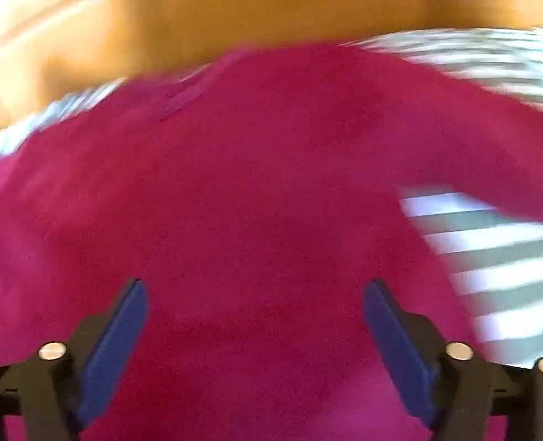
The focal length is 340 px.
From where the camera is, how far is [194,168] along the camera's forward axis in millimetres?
229

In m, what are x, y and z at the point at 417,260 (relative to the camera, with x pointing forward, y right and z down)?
(0.169, 0.077, 0.022)

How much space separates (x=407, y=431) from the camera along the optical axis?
12.1 cm

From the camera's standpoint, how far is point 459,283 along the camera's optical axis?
158mm

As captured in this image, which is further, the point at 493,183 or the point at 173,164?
the point at 173,164

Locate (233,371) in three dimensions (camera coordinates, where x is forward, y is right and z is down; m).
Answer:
(0.153, -0.017, 0.072)

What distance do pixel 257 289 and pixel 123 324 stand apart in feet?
0.300

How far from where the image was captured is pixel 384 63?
239 mm

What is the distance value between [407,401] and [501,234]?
0.142 meters

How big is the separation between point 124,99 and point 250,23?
0.683 feet

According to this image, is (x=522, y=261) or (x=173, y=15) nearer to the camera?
(x=522, y=261)

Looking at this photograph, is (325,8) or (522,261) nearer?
(522,261)

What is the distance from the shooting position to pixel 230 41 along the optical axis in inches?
16.70

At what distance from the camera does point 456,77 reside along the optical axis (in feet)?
0.744

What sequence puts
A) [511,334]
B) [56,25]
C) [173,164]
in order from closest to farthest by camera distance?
[511,334], [173,164], [56,25]

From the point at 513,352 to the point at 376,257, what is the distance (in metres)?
0.091

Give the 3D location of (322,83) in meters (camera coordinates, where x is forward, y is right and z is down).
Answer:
(0.244, 0.040, -0.103)

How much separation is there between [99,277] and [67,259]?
36 millimetres

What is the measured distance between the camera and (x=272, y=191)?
0.677ft

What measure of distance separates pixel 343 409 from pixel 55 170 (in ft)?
0.956

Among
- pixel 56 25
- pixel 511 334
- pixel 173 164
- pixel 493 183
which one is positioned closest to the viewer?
pixel 511 334

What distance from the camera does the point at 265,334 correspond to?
6.34 inches

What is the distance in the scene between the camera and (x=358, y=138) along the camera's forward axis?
21.3cm
